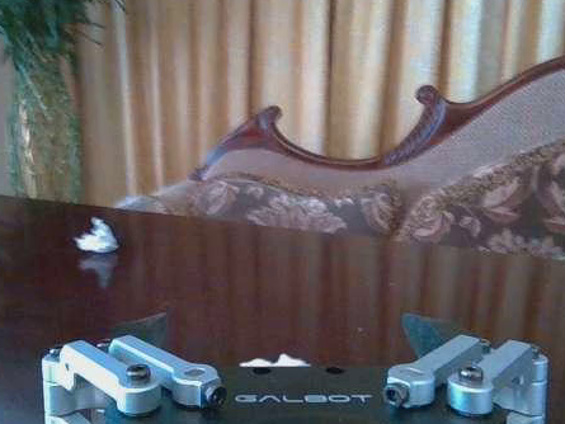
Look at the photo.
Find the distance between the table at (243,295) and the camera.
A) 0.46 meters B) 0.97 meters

A) 0.46 meters

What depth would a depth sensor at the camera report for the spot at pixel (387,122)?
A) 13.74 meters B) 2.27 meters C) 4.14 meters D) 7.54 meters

B) 2.27 meters

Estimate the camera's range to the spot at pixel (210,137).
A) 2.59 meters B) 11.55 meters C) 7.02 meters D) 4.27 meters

A) 2.59 meters

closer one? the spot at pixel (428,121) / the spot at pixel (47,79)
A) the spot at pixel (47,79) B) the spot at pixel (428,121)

B) the spot at pixel (428,121)

